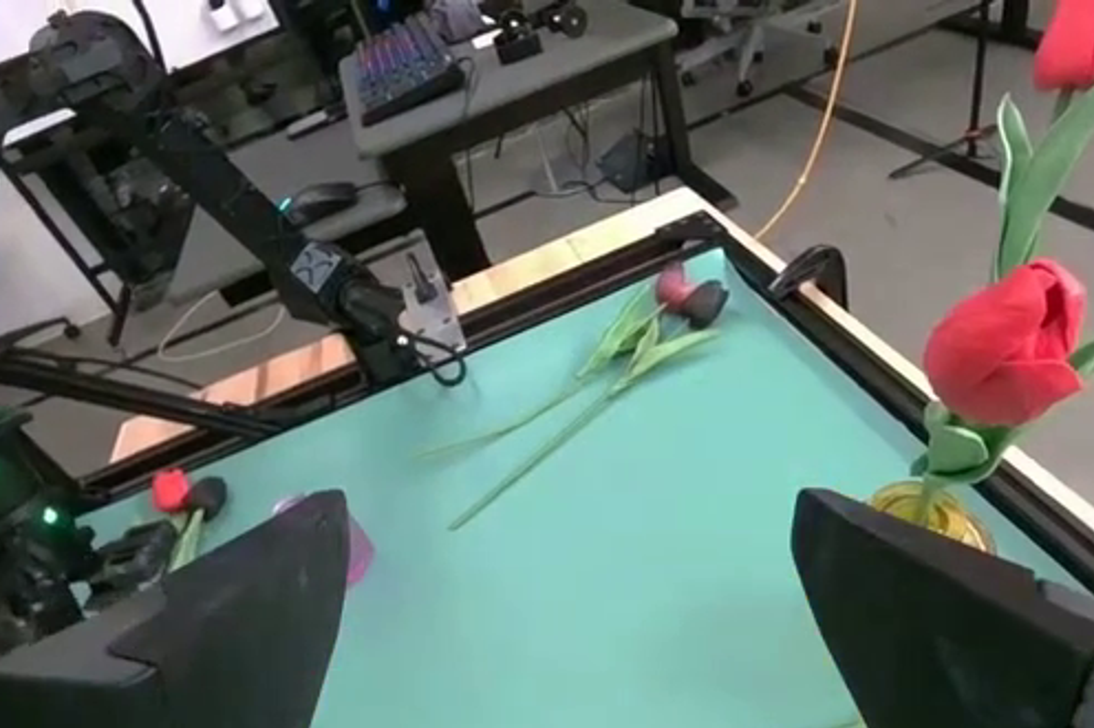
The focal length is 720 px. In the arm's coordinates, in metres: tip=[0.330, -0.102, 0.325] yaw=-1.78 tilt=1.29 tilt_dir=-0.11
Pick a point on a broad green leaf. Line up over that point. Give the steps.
Broad green leaf: at (1017, 151)
Going straight down, the gripper lands: below the image
Gap right in the image: about 0.181 m
Gap up in the image: about 0.221 m
Image right, in the arm's axes = (cos(yaw), sin(yaw)) = (cos(-1.78), sin(-1.78)) = (-0.208, -0.978)
Image up, in the arm's axes = (-sin(yaw), cos(yaw)) = (0.978, -0.208)
Move = gap right * image right + gap up * image up = 0.181 * (-0.208, -0.978) + 0.221 * (0.978, -0.208) = (0.178, -0.223) m
Goal = tip + move = (0.330, -0.102) + (0.178, -0.223) = (0.508, -0.325) m
Length of the move = sqrt(0.178^2 + (-0.223)^2) = 0.285 m
Lined up already (within 0.02 m)? 0.285 >= 0.02, so no
